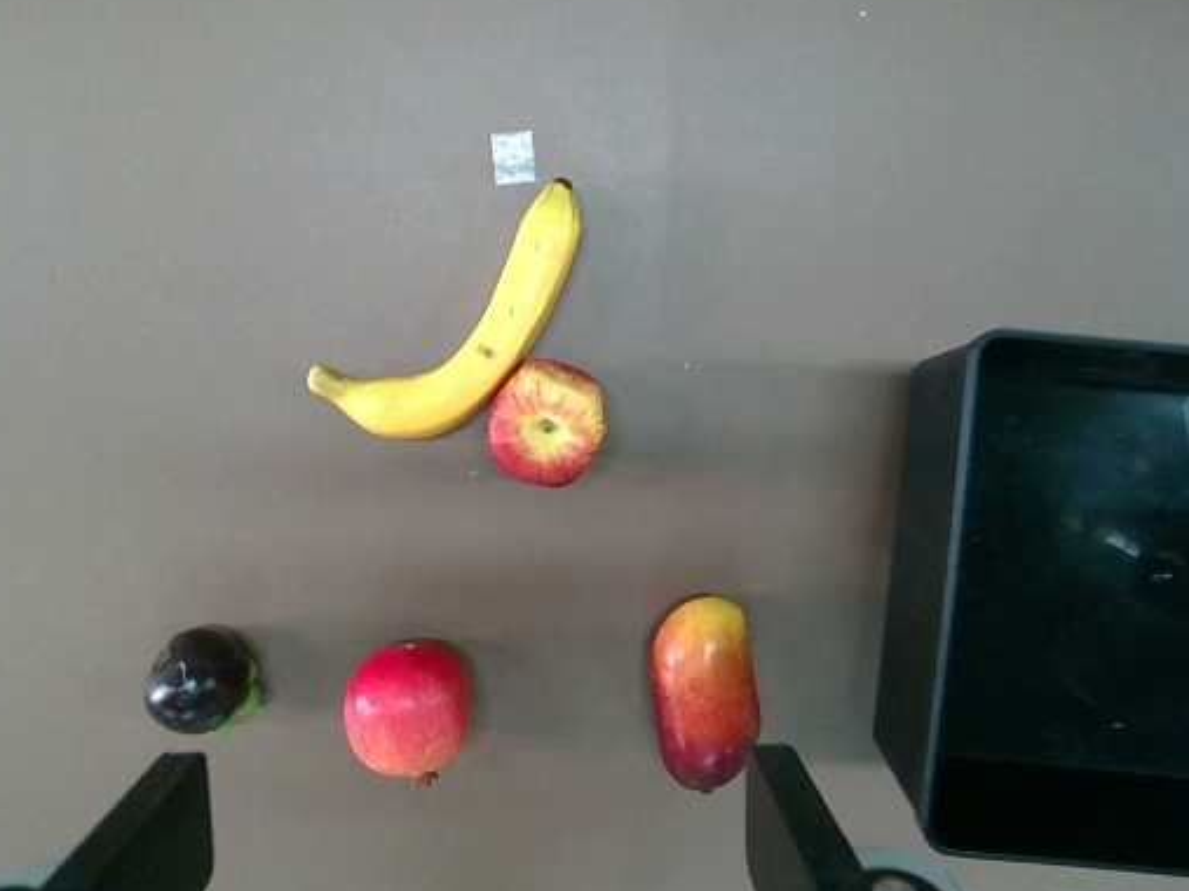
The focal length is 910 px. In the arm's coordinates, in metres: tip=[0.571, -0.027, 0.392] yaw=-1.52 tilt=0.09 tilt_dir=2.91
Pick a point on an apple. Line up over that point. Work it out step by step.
Apple: pixel (545, 420)
Spot straight below the gripper: (539, 429)
Offset right in the picture ~ 0.003 m
Offset up in the picture ~ 0.005 m
Picture right, in the arm's axes = (cos(yaw), sin(yaw)) = (cos(-1.52), sin(-1.52)) = (0.051, -0.999)
Picture up, in the arm's axes = (-sin(yaw), cos(yaw)) = (0.999, 0.051)
Move = offset right * picture right + offset up * picture up = 0.003 * (0.051, -0.999) + 0.005 * (0.999, 0.051) = (0.005, -0.003) m
New position = tip + move = (0.571, -0.027) + (0.005, -0.003) = (0.576, -0.030) m
Length of the move = sqrt(0.005**2 + (-0.003)**2) = 0.006 m
Lined up before the move (within 0.02 m)? 0.006 < 0.02, so yes
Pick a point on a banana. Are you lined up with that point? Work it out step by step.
Banana: pixel (472, 350)
Spot straight below the gripper: (539, 429)
Offset right in the picture ~ -0.039 m
Offset up in the picture ~ 0.041 m
Picture right, in the arm's axes = (cos(yaw), sin(yaw)) = (cos(-1.52), sin(-1.52)) = (0.051, -0.999)
Picture up, in the arm's axes = (-sin(yaw), cos(yaw)) = (0.999, 0.051)
Move = offset right * picture right + offset up * picture up = -0.039 * (0.051, -0.999) + 0.041 * (0.999, 0.051) = (0.039, 0.041) m
New position = tip + move = (0.571, -0.027) + (0.039, 0.041) = (0.610, 0.014) m
Length of the move = sqrt(0.039**2 + 0.041**2) = 0.057 m
Lined up (within 0.02 m)? 0.057 >= 0.02, so no
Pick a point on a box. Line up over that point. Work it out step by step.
Box: pixel (911, 582)
Spot straight below the gripper: (539, 429)
Offset right in the picture ~ 0.209 m
Offset up in the picture ~ -0.092 m
Picture right, in the arm's axes = (cos(yaw), sin(yaw)) = (cos(-1.52), sin(-1.52)) = (0.051, -0.999)
Picture up, in the arm's axes = (-sin(yaw), cos(yaw)) = (0.999, 0.051)
Move = offset right * picture right + offset up * picture up = 0.209 * (0.051, -0.999) + (-0.092) * (0.999, 0.051) = (-0.081, -0.213) m
New position = tip + move = (0.571, -0.027) + (-0.081, -0.213) = (0.490, -0.240) m
Length of the move = sqrt((-0.081)**2 + (-0.213)**2) = 0.228 m
Lined up before the move (within 0.02 m)? 0.228 >= 0.02, so no
